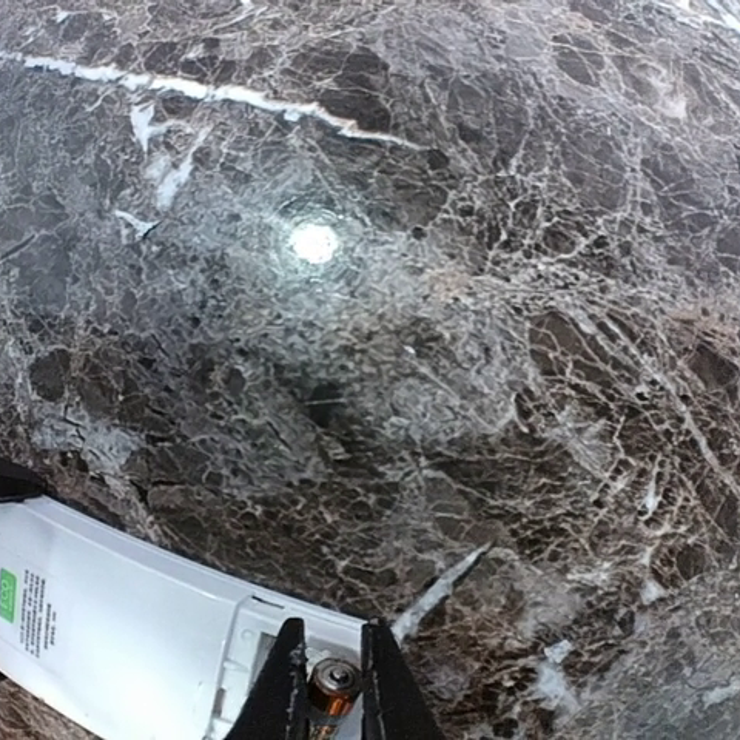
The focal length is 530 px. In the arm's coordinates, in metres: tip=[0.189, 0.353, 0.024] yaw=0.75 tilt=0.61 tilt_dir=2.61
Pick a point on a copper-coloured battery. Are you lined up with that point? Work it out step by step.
Copper-coloured battery: pixel (335, 682)
Going straight down, the gripper lands at: (334, 639)
Offset right in the image ≈ 0.003 m
Offset up in the image ≈ -0.003 m
Image right, in the arm's axes = (cos(yaw), sin(yaw)) = (cos(0.75), sin(0.75)) = (0.732, 0.682)
Image up, in the arm's axes = (-sin(yaw), cos(yaw)) = (-0.682, 0.732)
Move = offset right × image right + offset up × image up = 0.003 × (0.732, 0.682) + (-0.003) × (-0.682, 0.732) = (0.004, 0.000) m
Target = tip + move = (0.189, 0.353) + (0.004, 0.000) = (0.193, 0.353) m
Length of the move = √(0.004² + 0.000²) = 0.004 m
Lined up (within 0.02 m)? 0.004 < 0.02, so yes
